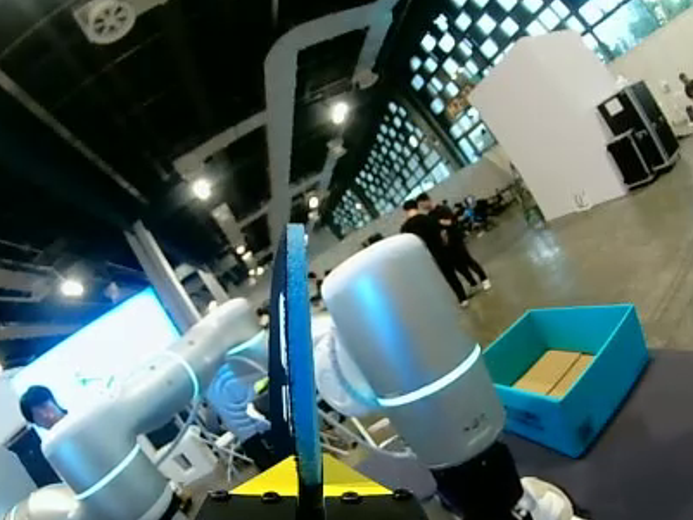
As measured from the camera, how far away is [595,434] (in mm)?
501

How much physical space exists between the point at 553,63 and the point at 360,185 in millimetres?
4801

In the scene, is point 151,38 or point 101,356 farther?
point 151,38

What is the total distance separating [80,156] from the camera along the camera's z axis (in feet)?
13.61

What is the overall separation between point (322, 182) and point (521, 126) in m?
4.20

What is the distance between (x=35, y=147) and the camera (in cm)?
333.5

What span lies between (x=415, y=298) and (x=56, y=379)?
2027 mm

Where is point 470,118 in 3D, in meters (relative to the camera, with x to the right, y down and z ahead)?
(2.407, -2.800, 6.400)

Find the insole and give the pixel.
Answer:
(292,332)

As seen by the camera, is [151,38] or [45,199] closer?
[151,38]

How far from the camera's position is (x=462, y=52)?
5.74m

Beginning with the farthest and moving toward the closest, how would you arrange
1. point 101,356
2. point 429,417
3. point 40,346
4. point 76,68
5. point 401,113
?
point 401,113 → point 40,346 → point 76,68 → point 101,356 → point 429,417

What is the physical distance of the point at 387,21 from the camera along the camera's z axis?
5332mm

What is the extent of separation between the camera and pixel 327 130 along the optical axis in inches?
282.20

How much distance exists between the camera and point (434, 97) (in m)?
6.88

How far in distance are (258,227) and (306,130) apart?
7.229 feet

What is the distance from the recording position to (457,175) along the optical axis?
7163 millimetres

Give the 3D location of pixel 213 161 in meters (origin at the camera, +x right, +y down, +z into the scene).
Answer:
(-2.319, -1.839, 6.075)
